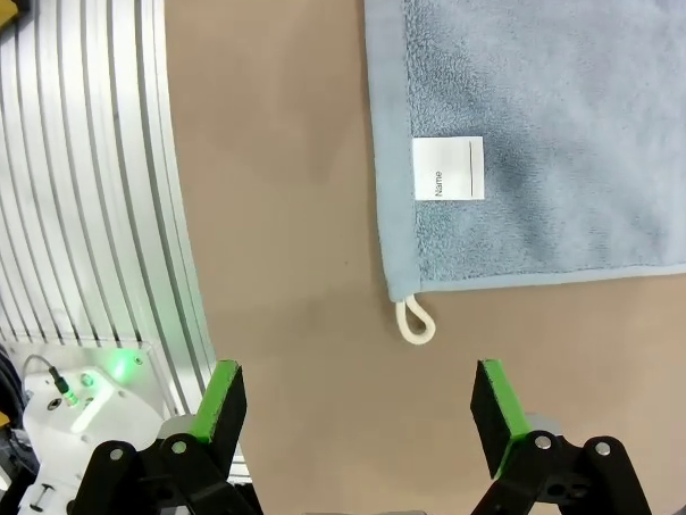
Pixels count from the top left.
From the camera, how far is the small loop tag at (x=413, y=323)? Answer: 232 mm
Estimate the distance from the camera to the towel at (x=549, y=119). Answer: 185 mm
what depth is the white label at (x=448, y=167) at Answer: 196 mm
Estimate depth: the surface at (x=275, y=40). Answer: 172 mm
